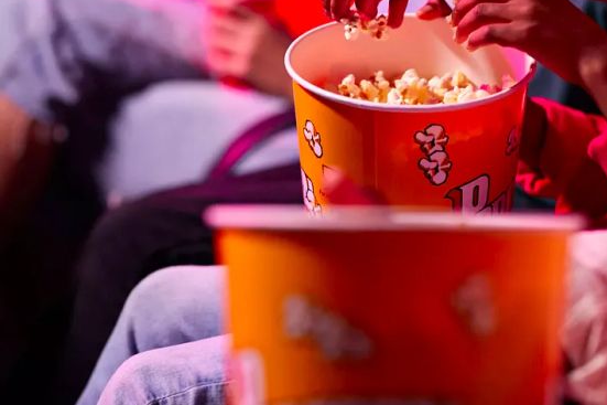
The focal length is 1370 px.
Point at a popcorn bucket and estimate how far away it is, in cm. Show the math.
Pixel: (409, 135)
Edges: (294, 91), (517, 148)
Size in pixels = √((517 − 294)² + (148 − 91)²) = 230 px
Real size ≈ 16.0 cm
Distance from the camera = focal length × real size / size in pixels = 1370 × 16.0 / 230 = 95.3 cm
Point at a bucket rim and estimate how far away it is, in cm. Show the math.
Pixel: (383, 221)
Edges: (205, 217), (585, 224)
Size in pixels = √((585 − 205)² + (224 − 217)²) = 380 px
Real size ≈ 20.2 cm
Distance from the camera = focal length × real size / size in pixels = 1370 × 20.2 / 380 = 72.8 cm
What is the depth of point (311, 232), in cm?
72.6
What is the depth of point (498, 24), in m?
0.986
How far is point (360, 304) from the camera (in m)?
0.736
